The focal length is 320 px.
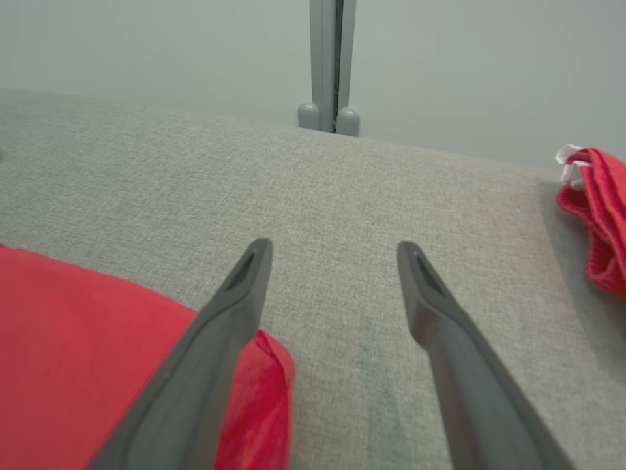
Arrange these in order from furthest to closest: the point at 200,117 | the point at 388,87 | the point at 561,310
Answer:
the point at 388,87 > the point at 200,117 > the point at 561,310

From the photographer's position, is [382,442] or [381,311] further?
[381,311]

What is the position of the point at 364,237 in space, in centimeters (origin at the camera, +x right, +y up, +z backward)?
(3.0, -0.1, -18.6)

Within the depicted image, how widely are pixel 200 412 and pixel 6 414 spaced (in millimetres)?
109

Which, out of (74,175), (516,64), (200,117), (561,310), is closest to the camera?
(561,310)

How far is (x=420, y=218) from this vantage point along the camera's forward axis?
19.9cm

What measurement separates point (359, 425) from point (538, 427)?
84 millimetres

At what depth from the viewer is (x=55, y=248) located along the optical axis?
7.06 inches

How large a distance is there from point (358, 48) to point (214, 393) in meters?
0.522

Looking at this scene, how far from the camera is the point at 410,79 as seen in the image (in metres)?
0.480

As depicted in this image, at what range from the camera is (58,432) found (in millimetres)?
113

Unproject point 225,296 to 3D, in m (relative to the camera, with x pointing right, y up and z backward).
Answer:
(-0.022, -0.016, -0.084)

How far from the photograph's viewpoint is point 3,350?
131 mm

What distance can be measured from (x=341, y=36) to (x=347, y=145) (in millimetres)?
308

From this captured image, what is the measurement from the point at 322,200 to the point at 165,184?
0.344 ft

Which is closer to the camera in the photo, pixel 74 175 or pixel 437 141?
pixel 74 175

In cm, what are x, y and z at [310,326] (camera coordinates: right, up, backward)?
(-0.1, -4.2, -14.8)

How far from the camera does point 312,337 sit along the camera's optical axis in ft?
0.476

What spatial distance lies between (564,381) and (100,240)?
0.242 m

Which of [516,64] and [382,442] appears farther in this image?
[516,64]

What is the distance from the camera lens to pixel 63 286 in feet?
0.485

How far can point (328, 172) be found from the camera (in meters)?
0.233

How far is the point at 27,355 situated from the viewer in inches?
5.08
